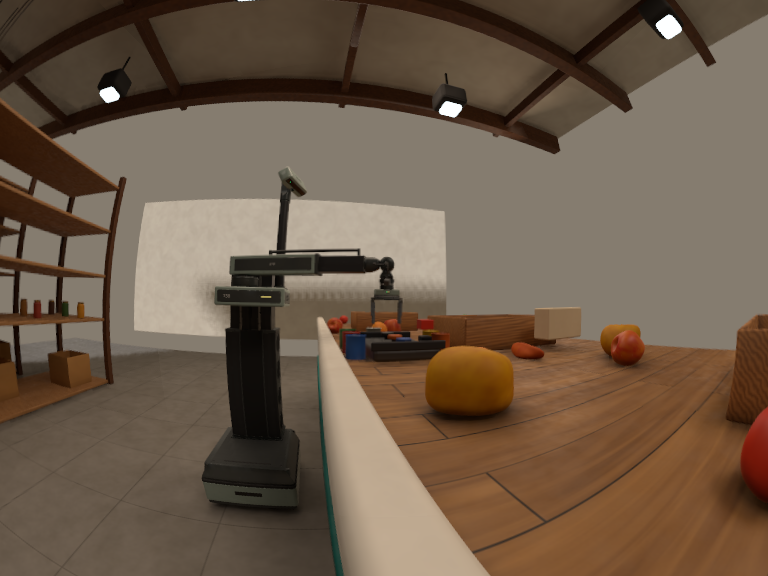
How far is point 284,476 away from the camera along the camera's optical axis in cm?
112.6

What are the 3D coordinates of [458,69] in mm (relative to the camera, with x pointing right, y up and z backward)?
(1034, 3034, -3164)

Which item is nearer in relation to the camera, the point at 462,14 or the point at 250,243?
the point at 462,14

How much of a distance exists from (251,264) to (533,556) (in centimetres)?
142.7

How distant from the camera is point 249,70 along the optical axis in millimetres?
3003

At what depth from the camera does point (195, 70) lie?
270.7 cm

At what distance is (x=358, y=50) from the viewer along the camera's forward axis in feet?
9.45

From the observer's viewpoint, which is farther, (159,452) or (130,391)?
(130,391)

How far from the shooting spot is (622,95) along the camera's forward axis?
2.58 m

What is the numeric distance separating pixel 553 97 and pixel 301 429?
5511 mm

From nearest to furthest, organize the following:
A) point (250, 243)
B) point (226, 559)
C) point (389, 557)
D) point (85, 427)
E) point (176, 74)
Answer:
point (389, 557) < point (226, 559) < point (85, 427) < point (176, 74) < point (250, 243)

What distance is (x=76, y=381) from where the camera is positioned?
1.79 meters

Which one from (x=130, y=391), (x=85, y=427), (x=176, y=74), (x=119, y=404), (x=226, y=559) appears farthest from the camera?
(x=176, y=74)

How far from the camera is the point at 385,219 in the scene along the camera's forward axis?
9.59 metres

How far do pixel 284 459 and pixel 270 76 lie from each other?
14.883 ft

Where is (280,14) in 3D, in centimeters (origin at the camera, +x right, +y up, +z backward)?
(-118.2, 312.3, -212.9)

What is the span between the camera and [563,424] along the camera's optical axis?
0.38 m

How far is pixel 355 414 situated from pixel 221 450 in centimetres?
140.8

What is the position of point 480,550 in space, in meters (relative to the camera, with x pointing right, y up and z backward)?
(0.076, -0.207, -0.155)

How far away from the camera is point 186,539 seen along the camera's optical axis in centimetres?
71.5

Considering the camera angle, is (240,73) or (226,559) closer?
(226,559)

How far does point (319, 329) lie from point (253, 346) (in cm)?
38.3

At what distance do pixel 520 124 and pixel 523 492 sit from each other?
548.7 cm
